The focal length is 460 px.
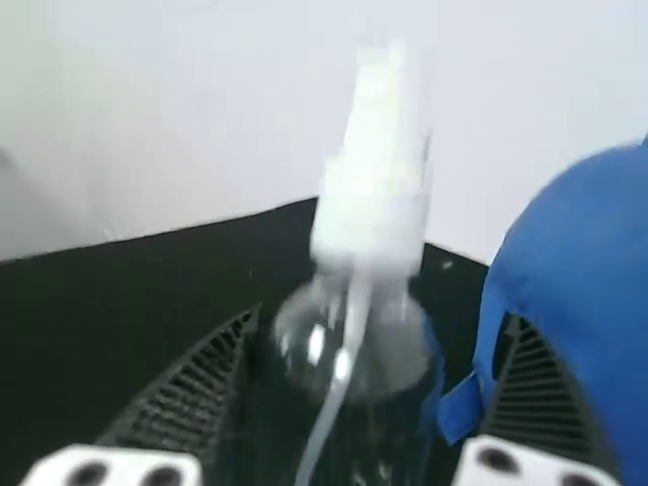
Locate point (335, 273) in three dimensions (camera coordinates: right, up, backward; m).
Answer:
(0.003, -0.007, -0.088)

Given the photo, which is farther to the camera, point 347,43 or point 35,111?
point 35,111

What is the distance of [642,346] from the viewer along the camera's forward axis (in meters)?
0.145

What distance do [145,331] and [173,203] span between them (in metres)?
0.583

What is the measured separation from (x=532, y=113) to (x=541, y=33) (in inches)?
2.39

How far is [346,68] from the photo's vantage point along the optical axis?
48.4 centimetres

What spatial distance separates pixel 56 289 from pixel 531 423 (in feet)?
0.898

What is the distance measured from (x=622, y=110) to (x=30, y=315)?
1.349 feet

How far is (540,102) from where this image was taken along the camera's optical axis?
37.4cm

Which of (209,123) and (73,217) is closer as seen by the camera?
(209,123)

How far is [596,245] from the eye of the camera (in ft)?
0.543

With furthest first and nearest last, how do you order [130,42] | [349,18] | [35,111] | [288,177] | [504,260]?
1. [35,111]
2. [130,42]
3. [288,177]
4. [349,18]
5. [504,260]

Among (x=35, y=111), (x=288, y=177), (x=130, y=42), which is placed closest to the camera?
(x=288, y=177)

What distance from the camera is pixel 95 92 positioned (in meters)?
0.865

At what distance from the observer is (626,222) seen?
164 millimetres

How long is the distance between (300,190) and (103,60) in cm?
48.2

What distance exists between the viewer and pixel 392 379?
0.322 ft

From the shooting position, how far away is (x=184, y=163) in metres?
0.730

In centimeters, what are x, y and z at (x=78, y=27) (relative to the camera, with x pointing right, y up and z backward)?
(-43.1, 37.7, -83.0)

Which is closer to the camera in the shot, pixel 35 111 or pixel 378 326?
pixel 378 326

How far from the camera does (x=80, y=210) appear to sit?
44.19 inches

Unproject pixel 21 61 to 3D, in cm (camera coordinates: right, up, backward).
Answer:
(-69.5, 41.3, -107.9)

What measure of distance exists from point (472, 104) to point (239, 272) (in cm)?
26.1
